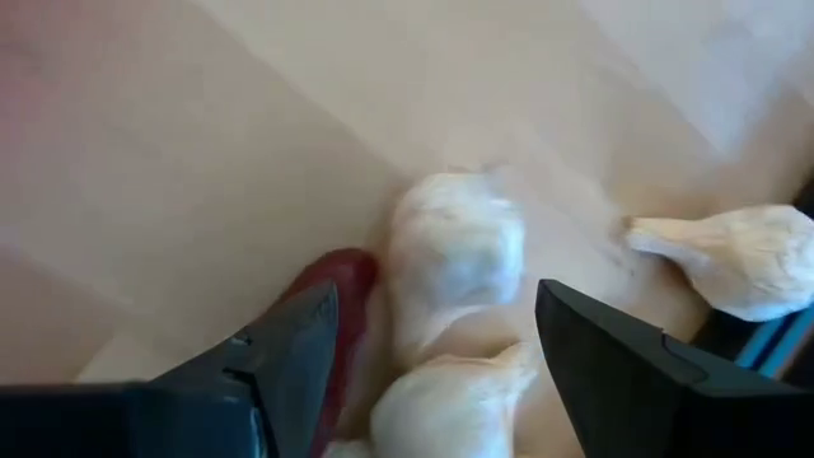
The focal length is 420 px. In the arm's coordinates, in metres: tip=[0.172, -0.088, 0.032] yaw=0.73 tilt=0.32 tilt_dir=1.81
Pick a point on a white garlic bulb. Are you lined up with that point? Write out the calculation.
White garlic bulb: at (455, 224)
Going straight down, the gripper lands at: (436, 288)
Error right in the picture ≈ 0.005 m
Error up in the picture ≈ 0.019 m
Picture right, in the arm's axes = (cos(yaw), sin(yaw)) = (cos(0.73), sin(0.73)) = (0.745, 0.667)
Picture up, in the arm's axes = (-sin(yaw), cos(yaw)) = (-0.667, 0.745)
Move = error right × picture right + error up × picture up = 0.005 × (0.745, 0.667) + 0.019 × (-0.667, 0.745) = (-0.009, 0.017) m
New position = tip + move = (0.172, -0.088) + (-0.009, 0.017) = (0.163, -0.071) m
Length of the move = √((-0.009)² + 0.017²) = 0.019 m
Lined up (within 0.02 m)? 0.019 < 0.02, so yes
